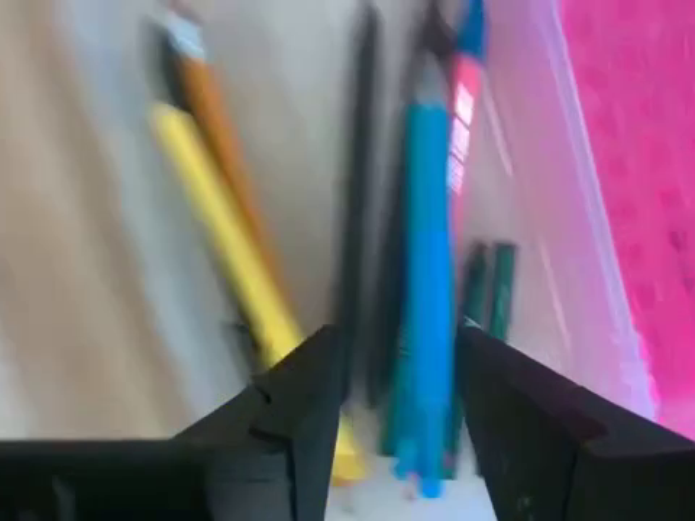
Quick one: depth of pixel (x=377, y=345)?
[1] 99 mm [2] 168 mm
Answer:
2
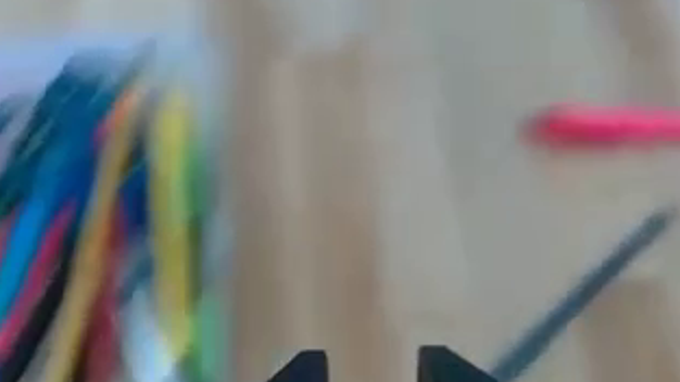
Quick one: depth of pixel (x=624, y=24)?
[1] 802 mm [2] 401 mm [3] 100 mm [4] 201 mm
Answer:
2
